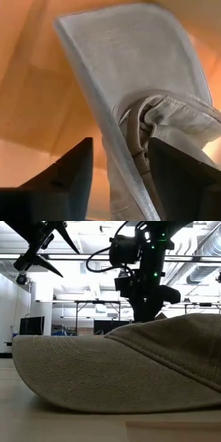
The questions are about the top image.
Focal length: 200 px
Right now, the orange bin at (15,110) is 112 mm from the gripper tips.
